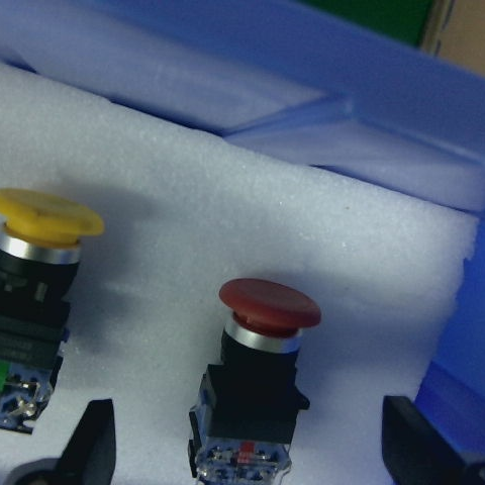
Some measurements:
**Question:** Sharing only one half of the picture, right or left, which half would mostly show the yellow-capped button near (40, 217)?
**Answer:** Left.

**Question:** Seen from the wrist camera, should the robot steer its gripper left or right to approach the yellow-capped button near (40, 217)?
**Answer:** Left.

**Question:** If the photo were a map with north at the top, would the red-capped button near (270, 308) be south of the yellow-capped button near (40, 217)?
**Answer:** Yes.

